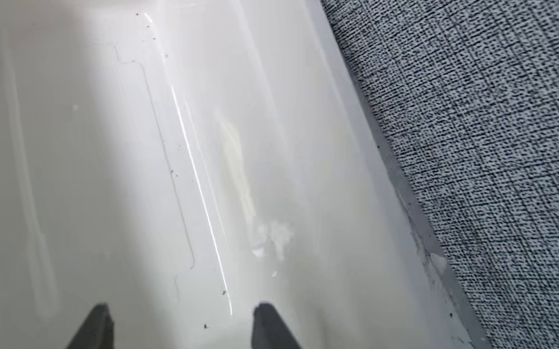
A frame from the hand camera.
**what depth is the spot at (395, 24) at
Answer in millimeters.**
Approximately 438 mm

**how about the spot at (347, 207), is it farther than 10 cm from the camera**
Yes

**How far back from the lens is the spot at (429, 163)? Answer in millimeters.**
Approximately 477 mm

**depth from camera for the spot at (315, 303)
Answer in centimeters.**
Approximately 26.7 cm

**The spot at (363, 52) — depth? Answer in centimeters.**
Approximately 47.5 cm

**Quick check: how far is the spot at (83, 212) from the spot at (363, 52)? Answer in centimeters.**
Approximately 35.2 cm

